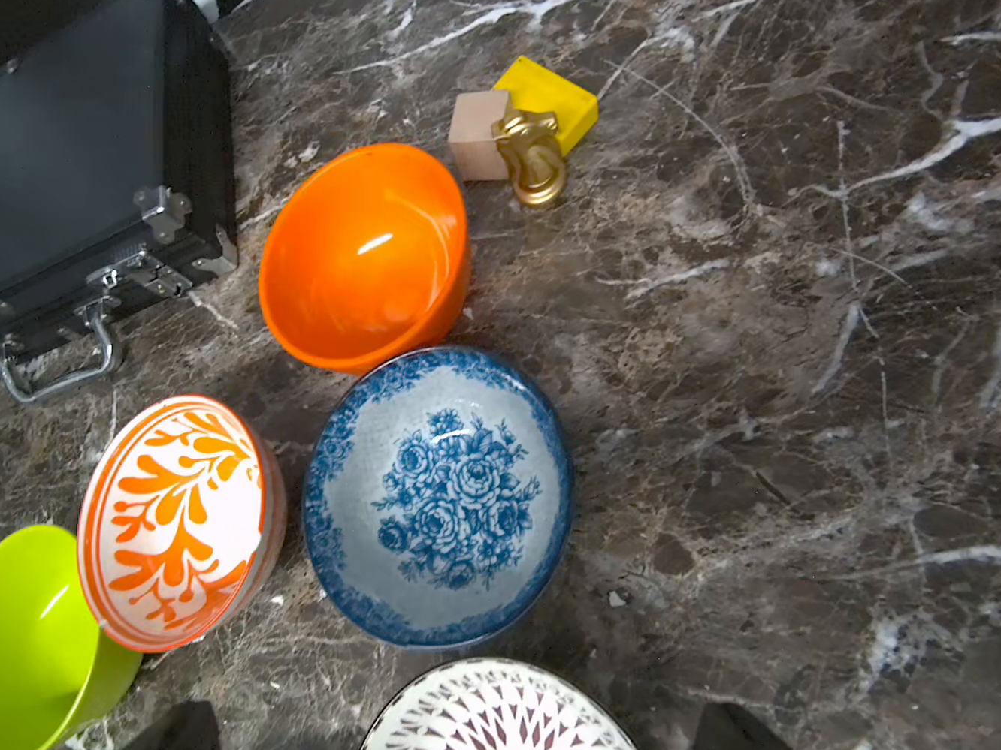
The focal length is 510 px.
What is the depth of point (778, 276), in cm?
23.5
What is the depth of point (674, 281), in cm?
25.0
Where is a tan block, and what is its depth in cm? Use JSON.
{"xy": [479, 110], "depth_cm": 27.7}
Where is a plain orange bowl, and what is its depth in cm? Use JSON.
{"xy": [368, 251], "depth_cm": 28.2}
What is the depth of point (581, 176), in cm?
28.1
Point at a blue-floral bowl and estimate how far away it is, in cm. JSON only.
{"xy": [438, 476], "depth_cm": 25.5}
